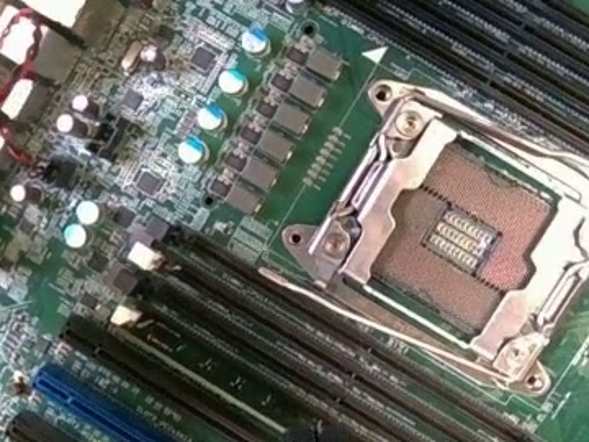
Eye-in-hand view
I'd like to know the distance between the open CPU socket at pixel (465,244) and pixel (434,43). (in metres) 0.066
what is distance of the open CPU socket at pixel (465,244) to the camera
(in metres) 0.215
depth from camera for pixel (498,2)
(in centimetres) 21.3
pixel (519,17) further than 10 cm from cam Yes.
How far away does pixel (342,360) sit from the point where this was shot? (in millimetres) 214
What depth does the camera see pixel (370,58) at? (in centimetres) 21.8
